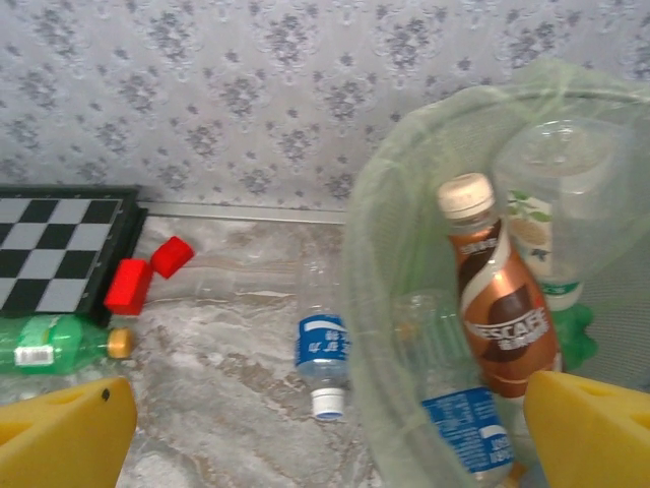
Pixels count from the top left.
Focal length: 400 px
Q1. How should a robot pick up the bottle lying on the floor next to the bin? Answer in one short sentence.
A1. Grip it gently around the middle so the thin plastic doesn't get crushed.

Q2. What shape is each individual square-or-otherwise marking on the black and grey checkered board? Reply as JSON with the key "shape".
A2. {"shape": "square"}

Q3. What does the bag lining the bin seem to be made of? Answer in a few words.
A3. Thin, translucent plastic

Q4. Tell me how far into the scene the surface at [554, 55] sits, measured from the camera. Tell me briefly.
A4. Estimated at 0.375 metres.

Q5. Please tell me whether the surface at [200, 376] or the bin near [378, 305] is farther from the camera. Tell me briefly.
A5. Looks like the surface at [200, 376].

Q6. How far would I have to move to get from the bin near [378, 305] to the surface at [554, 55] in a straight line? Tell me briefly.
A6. Somewhere around 0.361 metres.

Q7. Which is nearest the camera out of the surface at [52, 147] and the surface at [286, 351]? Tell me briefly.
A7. Closer: the surface at [286, 351]

